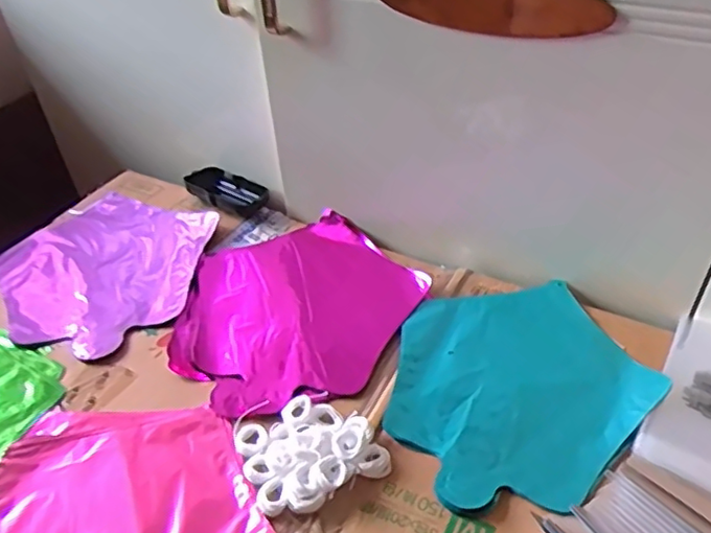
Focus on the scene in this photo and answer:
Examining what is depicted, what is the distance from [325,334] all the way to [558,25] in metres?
0.34

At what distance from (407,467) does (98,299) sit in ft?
1.20

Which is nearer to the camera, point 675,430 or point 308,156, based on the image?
point 675,430

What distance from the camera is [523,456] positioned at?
0.50m

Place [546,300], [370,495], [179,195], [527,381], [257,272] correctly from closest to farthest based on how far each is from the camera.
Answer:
[370,495]
[527,381]
[546,300]
[257,272]
[179,195]

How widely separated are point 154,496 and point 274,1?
450 mm

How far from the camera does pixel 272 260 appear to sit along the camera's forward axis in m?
0.71

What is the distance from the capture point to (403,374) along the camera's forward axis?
0.57m

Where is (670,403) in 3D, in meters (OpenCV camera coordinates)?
(0.266, 0.116, 0.523)

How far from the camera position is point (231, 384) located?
22.52 inches

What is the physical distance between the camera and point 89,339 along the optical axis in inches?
24.56

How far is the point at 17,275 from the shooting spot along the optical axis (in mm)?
695

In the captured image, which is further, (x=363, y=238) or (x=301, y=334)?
(x=363, y=238)

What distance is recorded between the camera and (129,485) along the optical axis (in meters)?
0.50

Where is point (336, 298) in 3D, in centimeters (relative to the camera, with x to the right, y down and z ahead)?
(-2.0, 3.3, 65.6)

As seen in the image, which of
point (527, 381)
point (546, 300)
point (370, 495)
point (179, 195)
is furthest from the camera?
point (179, 195)

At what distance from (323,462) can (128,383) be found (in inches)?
8.33

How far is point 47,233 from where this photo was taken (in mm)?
745

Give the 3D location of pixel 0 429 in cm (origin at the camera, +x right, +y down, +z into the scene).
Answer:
(-29.9, 13.7, 54.8)

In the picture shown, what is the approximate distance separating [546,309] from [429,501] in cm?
23.6

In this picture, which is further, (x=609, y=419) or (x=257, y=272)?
(x=257, y=272)

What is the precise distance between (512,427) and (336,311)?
0.692 feet

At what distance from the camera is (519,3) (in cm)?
51.1
